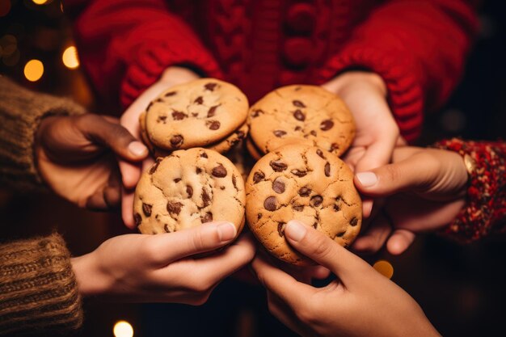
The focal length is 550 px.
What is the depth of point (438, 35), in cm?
50.2
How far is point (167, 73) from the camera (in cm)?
47.5
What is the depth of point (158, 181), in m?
0.398
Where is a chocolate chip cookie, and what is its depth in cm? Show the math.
Position in the image: (301, 197)
Opposite edges: (246, 197), (360, 200)
Span in pixels = sqrt((360 - 246)^2 + (200 - 197)^2) = 114 px
Physical span: about 8.2 cm
Depth = focal length * physical span / span in pixels = 550 * 8.2 / 114 = 39.6 cm
